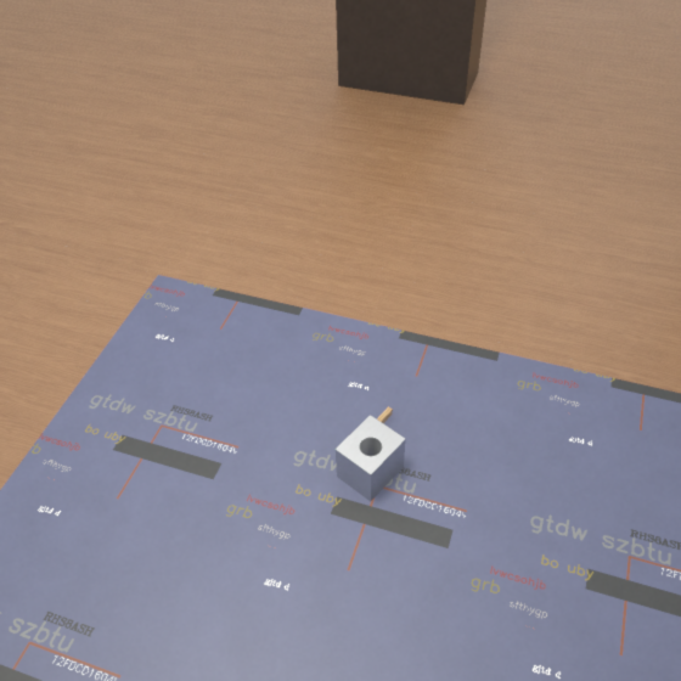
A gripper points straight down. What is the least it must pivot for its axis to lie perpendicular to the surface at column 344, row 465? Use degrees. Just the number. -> 90
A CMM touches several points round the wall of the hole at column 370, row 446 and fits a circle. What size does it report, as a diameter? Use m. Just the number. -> 0.034
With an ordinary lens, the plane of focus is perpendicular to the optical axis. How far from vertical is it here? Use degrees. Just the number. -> 48
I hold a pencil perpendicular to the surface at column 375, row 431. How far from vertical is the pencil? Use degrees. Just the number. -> 1
